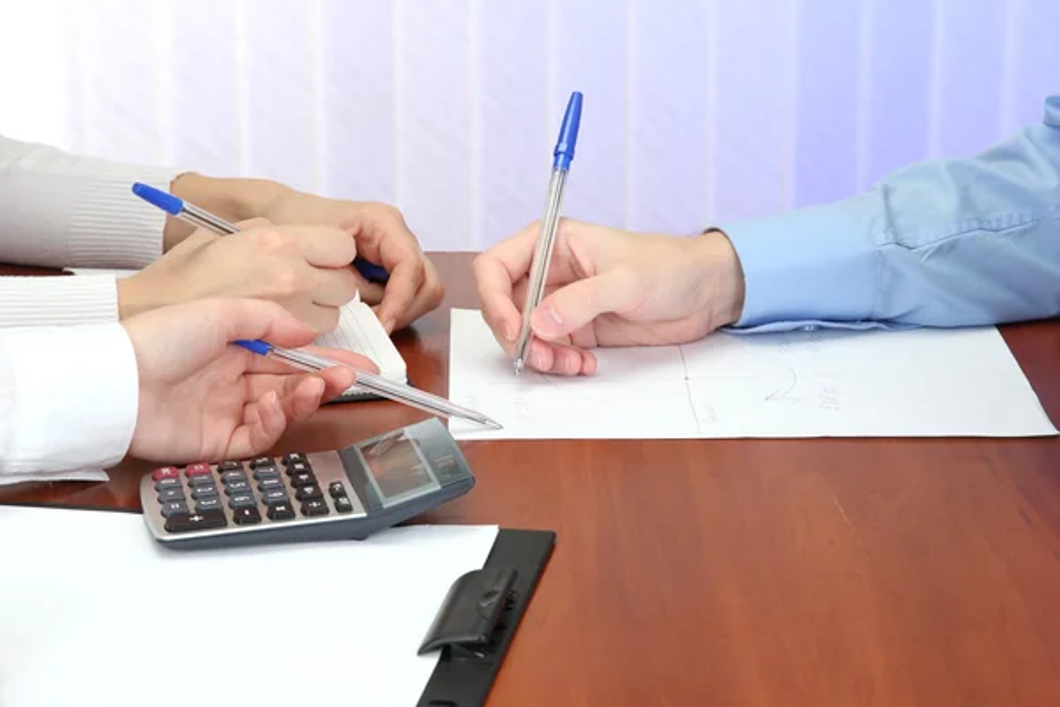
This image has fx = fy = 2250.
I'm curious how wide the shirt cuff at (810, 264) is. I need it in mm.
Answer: 69 millimetres wide.
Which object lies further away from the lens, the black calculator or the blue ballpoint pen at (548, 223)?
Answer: The blue ballpoint pen is deeper.
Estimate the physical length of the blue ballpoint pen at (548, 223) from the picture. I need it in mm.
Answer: I'd guess 137 millimetres.
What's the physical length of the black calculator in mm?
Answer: I'd guess 133 millimetres.
